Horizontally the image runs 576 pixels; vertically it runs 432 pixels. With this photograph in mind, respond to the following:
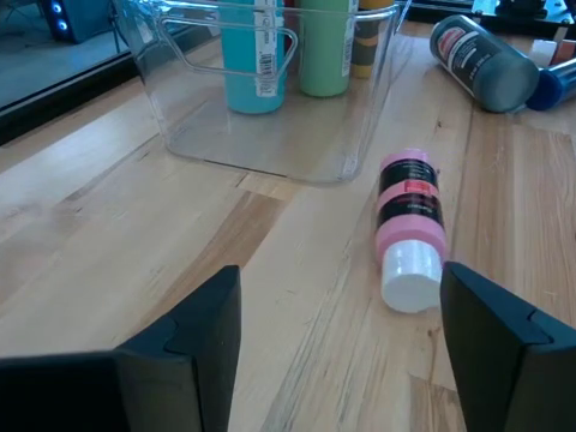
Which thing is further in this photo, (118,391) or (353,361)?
(353,361)

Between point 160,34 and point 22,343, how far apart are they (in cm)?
17.3

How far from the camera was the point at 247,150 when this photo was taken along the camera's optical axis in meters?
0.264

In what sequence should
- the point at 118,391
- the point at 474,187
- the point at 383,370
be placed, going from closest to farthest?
1. the point at 118,391
2. the point at 383,370
3. the point at 474,187

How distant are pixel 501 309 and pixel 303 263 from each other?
0.447 ft

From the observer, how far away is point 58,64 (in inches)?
109.58

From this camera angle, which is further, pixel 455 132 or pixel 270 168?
pixel 455 132

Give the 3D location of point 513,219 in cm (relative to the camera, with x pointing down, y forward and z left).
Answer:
(0.2, 23.2, -13.7)

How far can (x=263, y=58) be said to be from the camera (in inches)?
8.31

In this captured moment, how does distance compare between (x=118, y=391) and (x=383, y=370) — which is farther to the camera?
(x=383, y=370)

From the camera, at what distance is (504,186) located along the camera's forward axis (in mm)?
257

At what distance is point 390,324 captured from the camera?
17.6cm

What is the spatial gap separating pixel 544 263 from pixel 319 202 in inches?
5.10

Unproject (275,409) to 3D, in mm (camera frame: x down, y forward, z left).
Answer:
(75, 148, 5)

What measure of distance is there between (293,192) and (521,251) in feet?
0.451

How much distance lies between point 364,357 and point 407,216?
70mm

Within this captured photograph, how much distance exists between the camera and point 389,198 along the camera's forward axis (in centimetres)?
20.7

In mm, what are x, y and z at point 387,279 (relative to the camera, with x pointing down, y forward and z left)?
(29, 175, -45)

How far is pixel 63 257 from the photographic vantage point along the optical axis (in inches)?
8.30

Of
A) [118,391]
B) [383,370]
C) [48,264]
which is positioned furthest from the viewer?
[48,264]

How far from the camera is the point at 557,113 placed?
0.343 metres

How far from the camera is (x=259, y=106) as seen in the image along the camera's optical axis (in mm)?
237

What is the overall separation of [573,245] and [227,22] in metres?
0.226
